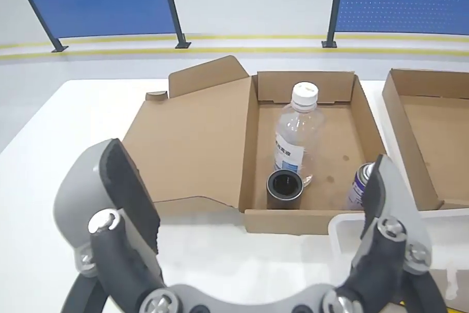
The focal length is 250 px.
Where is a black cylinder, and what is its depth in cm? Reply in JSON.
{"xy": [281, 192], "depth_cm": 35.2}
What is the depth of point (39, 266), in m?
0.35
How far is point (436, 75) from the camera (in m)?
0.51
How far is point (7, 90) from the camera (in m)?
2.18
